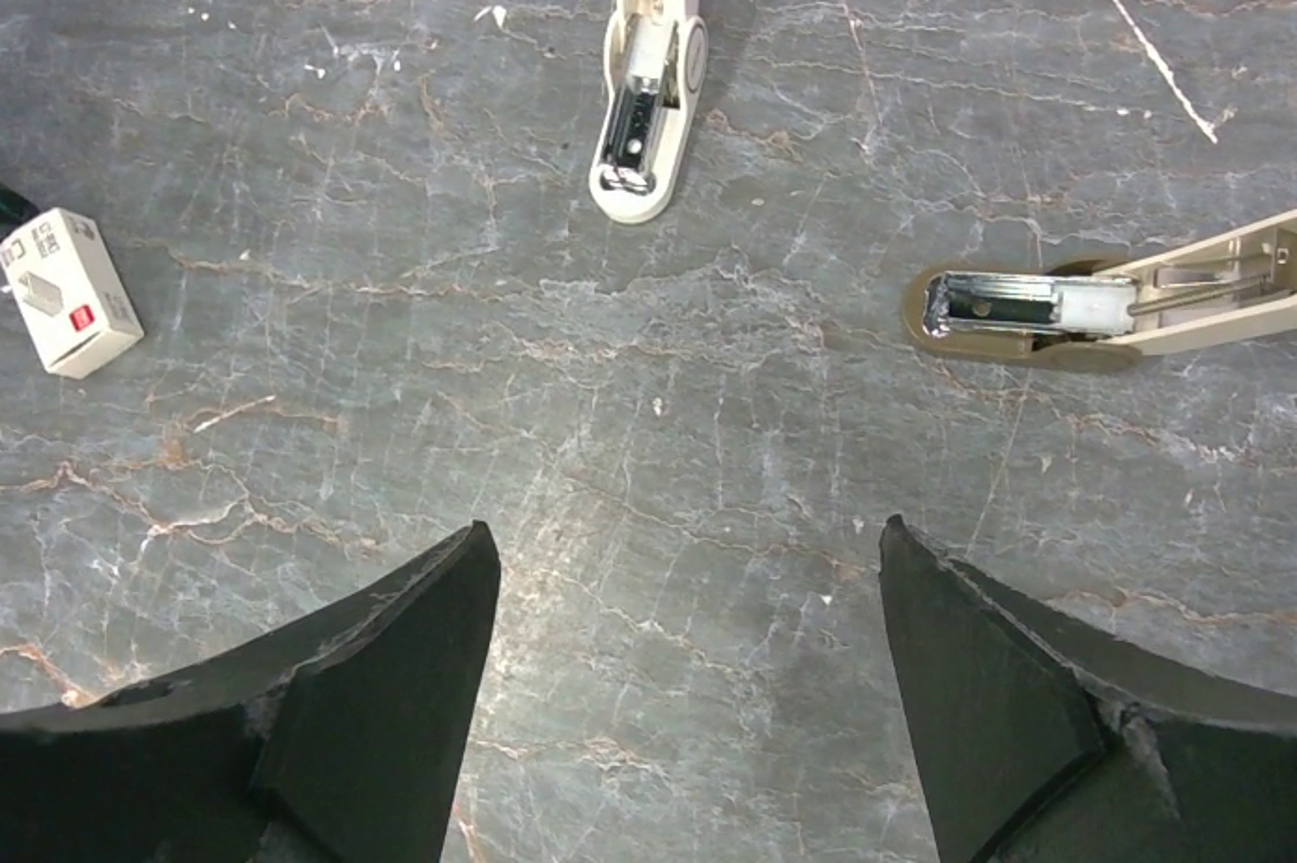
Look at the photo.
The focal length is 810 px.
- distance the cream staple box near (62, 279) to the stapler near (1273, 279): 37.6 centimeters
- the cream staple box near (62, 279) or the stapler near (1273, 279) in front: the stapler
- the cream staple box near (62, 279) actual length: 5.9 centimeters
